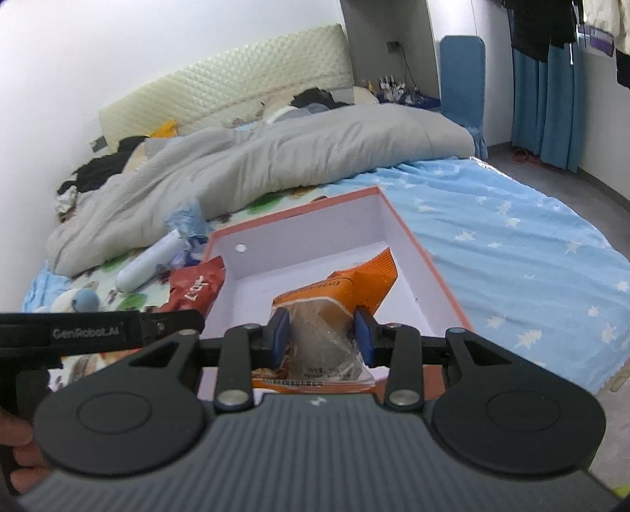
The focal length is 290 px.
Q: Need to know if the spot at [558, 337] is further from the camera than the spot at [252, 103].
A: no
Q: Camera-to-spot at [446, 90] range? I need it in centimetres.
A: 148.2
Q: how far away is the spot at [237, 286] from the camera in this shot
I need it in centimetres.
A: 54.4
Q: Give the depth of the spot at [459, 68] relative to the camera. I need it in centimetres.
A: 129.5
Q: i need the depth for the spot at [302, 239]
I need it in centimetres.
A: 53.2
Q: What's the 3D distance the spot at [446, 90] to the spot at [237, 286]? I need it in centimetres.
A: 166.5
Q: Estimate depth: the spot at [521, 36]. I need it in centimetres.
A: 74.2
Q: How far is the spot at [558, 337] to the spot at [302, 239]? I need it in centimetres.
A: 45.6
